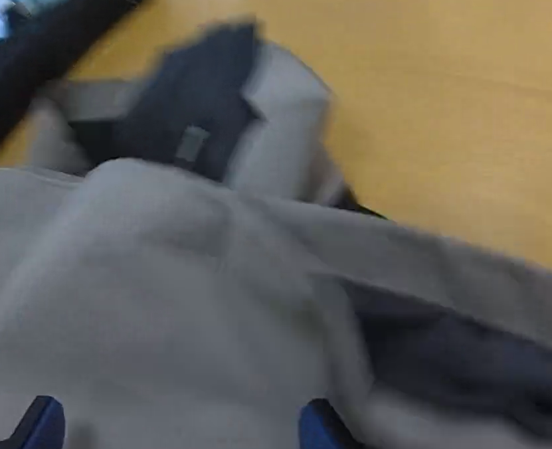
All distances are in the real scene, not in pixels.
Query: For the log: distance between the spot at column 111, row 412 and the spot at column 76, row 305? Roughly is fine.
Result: roughly 4 centimetres
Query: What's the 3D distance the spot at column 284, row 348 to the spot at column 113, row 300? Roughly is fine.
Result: roughly 6 centimetres
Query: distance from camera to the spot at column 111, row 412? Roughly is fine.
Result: roughly 11 centimetres
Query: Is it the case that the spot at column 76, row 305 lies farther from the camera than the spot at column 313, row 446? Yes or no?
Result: yes
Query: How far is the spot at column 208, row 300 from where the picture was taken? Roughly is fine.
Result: roughly 13 centimetres
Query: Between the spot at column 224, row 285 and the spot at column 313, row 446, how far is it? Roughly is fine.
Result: roughly 6 centimetres
